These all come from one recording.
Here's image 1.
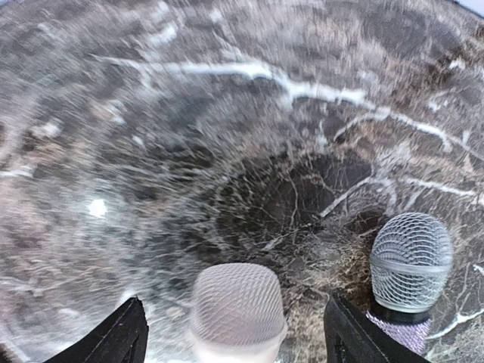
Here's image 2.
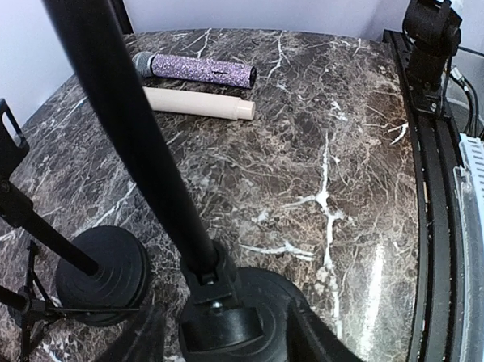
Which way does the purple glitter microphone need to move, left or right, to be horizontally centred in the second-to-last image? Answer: Left
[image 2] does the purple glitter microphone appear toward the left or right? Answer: Left
